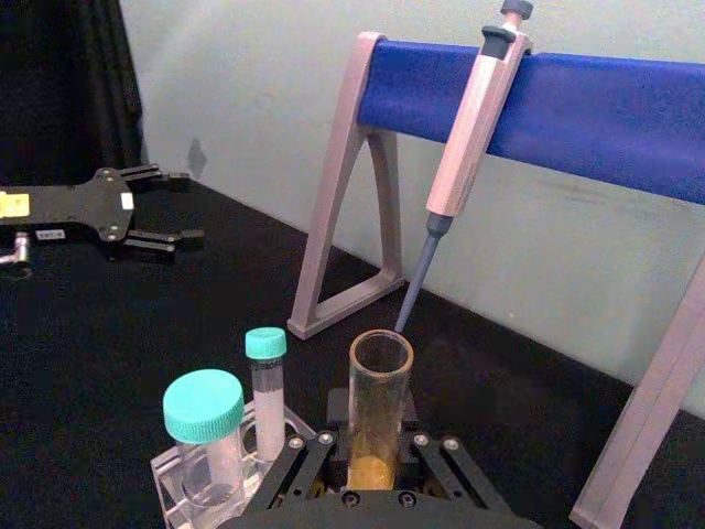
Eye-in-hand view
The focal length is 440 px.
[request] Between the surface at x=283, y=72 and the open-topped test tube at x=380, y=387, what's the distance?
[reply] The actual distance between the surface at x=283, y=72 and the open-topped test tube at x=380, y=387 is close to 55.4cm.
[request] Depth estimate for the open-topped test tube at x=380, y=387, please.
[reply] The distance between the camera and the open-topped test tube at x=380, y=387 comes out to 11.7cm.
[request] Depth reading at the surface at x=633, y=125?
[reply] In camera coordinates, the surface at x=633, y=125 has a depth of 23.8cm.
